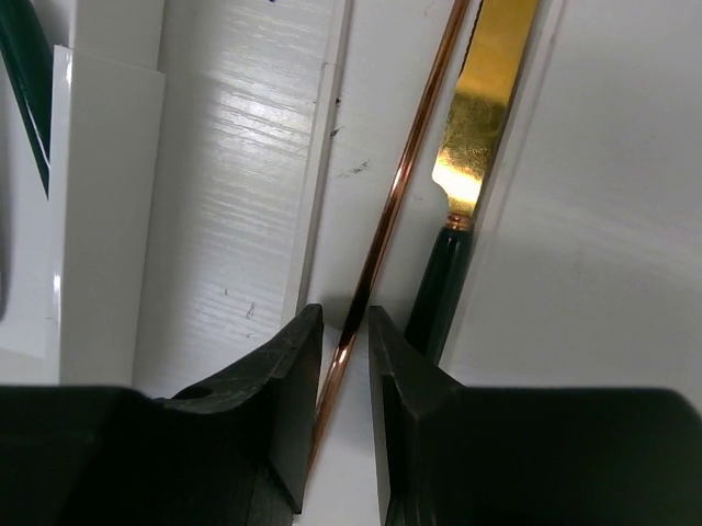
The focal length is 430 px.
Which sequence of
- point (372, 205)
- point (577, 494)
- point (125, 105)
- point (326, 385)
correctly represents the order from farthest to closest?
point (326, 385), point (372, 205), point (125, 105), point (577, 494)

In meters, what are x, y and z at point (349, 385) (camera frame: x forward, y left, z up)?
(0.160, 0.004, -0.047)

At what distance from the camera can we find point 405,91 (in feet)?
0.426

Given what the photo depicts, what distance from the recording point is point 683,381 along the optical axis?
0.151 m

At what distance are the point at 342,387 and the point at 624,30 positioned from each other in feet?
0.477

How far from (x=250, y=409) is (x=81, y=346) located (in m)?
0.087

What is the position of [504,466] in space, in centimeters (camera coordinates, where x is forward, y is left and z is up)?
(3.0, -1.0, -1.4)

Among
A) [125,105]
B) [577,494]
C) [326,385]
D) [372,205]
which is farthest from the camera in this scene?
[326,385]

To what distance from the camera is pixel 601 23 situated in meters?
0.121

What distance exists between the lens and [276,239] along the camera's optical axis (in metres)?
0.146

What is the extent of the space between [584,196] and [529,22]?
5.5 centimetres

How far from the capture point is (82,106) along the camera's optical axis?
0.332 feet

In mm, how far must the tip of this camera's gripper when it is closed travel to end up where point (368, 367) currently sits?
24

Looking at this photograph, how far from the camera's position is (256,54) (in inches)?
5.08

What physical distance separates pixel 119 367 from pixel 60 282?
0.175 feet

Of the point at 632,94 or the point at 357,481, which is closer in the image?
the point at 632,94

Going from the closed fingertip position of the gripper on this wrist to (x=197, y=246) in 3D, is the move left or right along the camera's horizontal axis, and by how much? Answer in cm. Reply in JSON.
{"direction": "left", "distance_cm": 5.0}

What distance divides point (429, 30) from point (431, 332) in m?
0.093

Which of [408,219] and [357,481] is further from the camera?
[357,481]

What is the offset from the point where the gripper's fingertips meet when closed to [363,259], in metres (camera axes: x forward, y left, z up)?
(-0.003, -0.007, 0.019)

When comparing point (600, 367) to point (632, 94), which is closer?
point (632, 94)

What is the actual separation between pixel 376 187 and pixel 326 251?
1.07 inches

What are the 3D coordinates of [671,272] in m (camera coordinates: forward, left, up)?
(0.140, -0.103, -0.004)

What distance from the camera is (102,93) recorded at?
10.6cm

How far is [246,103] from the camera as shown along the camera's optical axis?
0.438ft

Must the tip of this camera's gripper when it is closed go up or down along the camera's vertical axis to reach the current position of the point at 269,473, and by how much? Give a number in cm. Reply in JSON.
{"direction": "down", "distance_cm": 2.1}

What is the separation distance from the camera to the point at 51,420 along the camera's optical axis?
0.105ft
